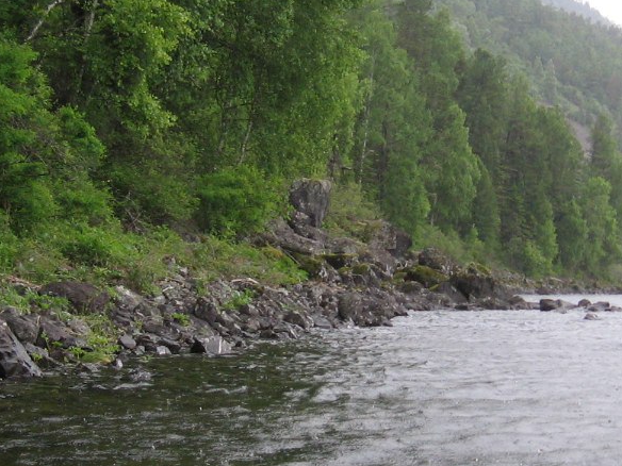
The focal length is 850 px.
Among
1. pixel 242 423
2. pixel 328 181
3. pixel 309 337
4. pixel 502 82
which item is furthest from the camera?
pixel 502 82

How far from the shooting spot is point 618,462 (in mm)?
7474

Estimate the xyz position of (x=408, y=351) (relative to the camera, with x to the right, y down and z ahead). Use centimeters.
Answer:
(184, 223, 1609)

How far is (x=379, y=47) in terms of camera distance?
5393cm

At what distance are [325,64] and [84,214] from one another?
10813 millimetres

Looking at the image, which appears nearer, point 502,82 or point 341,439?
point 341,439

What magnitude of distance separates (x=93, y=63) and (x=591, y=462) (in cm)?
1458

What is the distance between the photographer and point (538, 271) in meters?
77.4

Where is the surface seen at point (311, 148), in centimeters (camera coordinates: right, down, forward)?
(3, -329, 3260)

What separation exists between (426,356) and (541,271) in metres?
65.3

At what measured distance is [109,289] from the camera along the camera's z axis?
50.8 feet

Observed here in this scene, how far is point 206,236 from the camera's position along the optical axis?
25.3 meters

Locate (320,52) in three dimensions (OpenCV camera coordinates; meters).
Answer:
(0.29, -5.61, 26.03)

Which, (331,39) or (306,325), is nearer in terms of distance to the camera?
(306,325)

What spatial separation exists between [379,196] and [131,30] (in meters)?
42.4

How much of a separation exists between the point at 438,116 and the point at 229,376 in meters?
58.4

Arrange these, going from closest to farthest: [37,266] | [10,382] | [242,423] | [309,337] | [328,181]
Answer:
[242,423]
[10,382]
[37,266]
[309,337]
[328,181]

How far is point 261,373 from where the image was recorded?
12.1 meters

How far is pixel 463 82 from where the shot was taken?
77.3m

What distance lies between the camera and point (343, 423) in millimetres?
8806

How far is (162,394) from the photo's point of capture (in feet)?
32.9

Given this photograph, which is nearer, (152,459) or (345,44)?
(152,459)

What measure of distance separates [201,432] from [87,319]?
629cm
